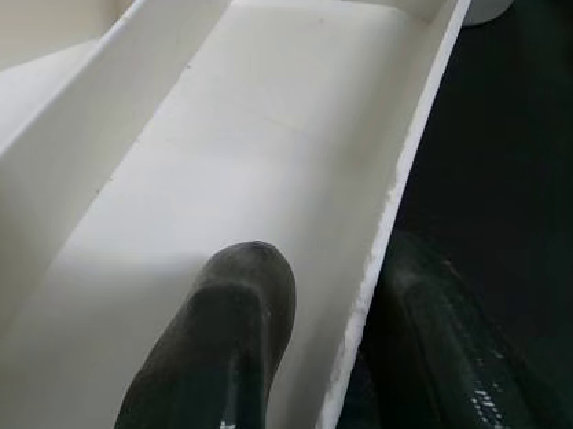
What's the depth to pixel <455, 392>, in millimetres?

Around 60 mm.

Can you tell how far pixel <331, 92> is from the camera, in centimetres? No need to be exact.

The camera is 17 cm from pixel <331, 92>.

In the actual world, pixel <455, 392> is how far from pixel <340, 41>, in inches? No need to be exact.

It comes to 6 in.

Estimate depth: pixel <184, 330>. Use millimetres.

It's about 67 mm away.

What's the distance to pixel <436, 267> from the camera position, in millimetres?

It's roughly 76 mm from the lens.

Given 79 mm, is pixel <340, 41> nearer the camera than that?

No.

